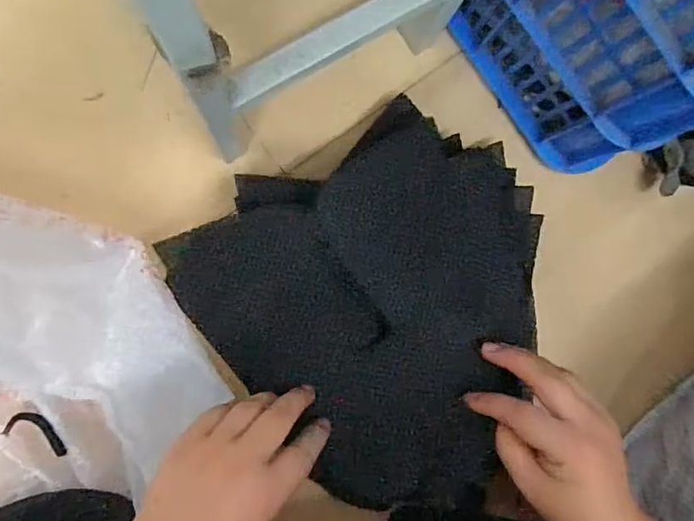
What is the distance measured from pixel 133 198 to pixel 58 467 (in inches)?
9.02

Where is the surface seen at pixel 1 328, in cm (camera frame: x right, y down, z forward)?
(-21.6, 4.2, 32.8)

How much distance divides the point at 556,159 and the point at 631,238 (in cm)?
11.3

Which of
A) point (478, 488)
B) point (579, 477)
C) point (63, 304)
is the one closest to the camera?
point (579, 477)

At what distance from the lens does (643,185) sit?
50.0 centimetres

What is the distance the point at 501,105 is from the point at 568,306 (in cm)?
20.0

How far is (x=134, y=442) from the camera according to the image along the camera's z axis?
41.0 centimetres

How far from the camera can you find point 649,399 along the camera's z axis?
51.4 centimetres

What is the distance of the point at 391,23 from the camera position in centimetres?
35.8

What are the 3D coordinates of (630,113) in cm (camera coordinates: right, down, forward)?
(19.9, -10.3, 37.6)

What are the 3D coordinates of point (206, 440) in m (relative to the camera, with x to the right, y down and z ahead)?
(-0.082, 0.105, 0.309)

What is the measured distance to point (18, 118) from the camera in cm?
46.1

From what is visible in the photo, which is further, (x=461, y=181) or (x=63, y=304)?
(x=461, y=181)

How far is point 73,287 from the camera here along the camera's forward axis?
363 millimetres

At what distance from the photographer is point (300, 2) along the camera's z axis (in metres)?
0.461

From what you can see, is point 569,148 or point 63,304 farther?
point 569,148

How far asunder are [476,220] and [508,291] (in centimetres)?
6.7

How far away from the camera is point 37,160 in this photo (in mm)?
465

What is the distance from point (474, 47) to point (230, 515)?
416 millimetres

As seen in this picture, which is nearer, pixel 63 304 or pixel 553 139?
pixel 63 304

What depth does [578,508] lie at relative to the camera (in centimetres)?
32.6

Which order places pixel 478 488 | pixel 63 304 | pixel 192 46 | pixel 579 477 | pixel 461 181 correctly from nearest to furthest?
pixel 192 46 < pixel 579 477 < pixel 63 304 < pixel 478 488 < pixel 461 181

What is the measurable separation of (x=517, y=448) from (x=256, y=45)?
368 millimetres
